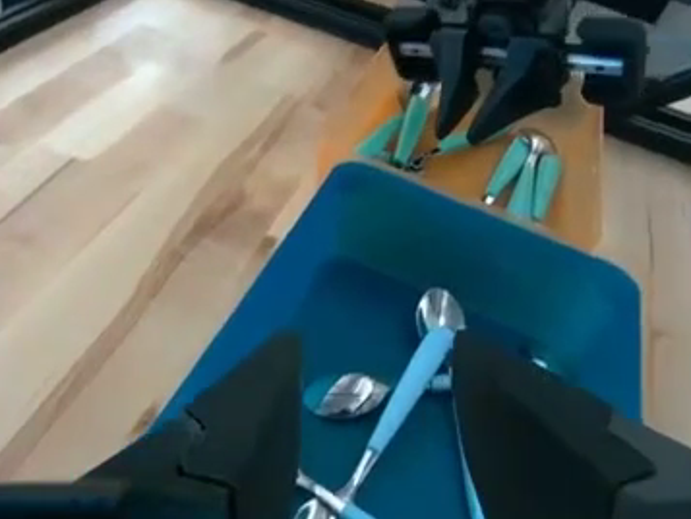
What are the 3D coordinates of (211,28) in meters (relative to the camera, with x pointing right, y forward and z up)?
(-0.131, 0.603, 0.226)

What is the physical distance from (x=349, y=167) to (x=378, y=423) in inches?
5.82

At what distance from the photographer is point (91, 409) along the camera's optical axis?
0.29 meters

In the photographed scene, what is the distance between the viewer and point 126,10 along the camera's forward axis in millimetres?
588

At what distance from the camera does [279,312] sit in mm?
342

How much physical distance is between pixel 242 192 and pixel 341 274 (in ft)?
0.32

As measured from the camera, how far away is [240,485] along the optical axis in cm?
6.0

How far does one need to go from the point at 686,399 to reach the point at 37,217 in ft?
1.35

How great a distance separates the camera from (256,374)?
0.09 meters

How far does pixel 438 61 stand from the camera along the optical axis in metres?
0.45

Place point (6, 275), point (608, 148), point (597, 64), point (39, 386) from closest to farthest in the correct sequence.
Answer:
1. point (39, 386)
2. point (6, 275)
3. point (597, 64)
4. point (608, 148)

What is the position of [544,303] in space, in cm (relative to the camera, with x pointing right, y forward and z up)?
(12.0, 38.3, -2.6)

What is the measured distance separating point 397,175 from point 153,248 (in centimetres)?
15.4

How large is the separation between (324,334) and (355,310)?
0.03 m

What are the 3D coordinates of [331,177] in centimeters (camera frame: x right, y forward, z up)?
(-0.8, 36.6, 4.8)

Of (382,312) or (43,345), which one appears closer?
(43,345)

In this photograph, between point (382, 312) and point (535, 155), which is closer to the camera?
point (382, 312)

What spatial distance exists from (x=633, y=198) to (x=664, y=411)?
234 mm

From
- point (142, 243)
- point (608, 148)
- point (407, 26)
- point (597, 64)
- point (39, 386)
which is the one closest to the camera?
point (39, 386)

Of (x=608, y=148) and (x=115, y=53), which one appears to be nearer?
(x=115, y=53)

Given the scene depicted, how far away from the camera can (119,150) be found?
436mm

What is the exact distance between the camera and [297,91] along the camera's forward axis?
0.55 m

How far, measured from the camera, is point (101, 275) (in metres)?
0.35
